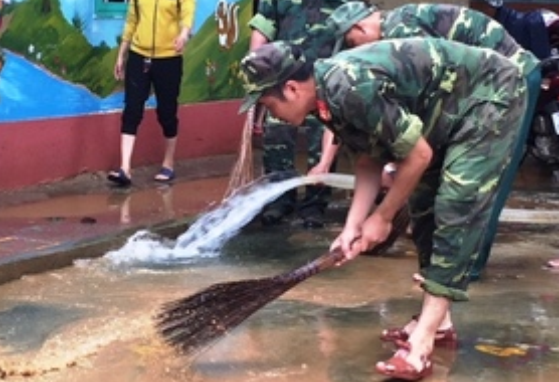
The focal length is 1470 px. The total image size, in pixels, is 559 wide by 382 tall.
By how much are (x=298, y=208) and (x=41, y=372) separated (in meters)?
3.73

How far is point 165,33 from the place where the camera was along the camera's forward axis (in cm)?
1017

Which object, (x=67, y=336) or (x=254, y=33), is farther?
(x=254, y=33)

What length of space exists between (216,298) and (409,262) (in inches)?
96.8

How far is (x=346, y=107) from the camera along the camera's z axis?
16.1 feet

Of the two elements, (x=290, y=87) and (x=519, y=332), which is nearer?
(x=290, y=87)

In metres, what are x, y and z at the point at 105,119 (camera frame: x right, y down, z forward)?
(-1.28, -0.52, 10.73)

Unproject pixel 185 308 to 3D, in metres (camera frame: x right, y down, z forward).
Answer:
(-0.35, 0.45, 5.53)

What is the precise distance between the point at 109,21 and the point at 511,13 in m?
3.05

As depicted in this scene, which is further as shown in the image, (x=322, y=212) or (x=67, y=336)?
(x=322, y=212)

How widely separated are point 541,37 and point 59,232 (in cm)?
447

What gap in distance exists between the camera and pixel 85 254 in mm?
7687

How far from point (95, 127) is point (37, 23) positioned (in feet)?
3.25

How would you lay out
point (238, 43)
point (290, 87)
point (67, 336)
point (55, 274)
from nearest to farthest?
point (290, 87)
point (67, 336)
point (55, 274)
point (238, 43)

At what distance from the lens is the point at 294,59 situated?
5.02 m

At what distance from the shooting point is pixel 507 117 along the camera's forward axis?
5.46 m

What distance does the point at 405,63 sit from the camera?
5.23 m

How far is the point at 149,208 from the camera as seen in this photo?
938 cm

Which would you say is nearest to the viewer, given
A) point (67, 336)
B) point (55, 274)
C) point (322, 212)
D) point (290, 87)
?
point (290, 87)

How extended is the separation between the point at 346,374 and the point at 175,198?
4.49 metres

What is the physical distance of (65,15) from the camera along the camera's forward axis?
10276 millimetres

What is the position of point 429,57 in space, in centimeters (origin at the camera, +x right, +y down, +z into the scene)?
(54, -48, 531)

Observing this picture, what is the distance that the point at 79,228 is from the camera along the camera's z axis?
27.8 feet
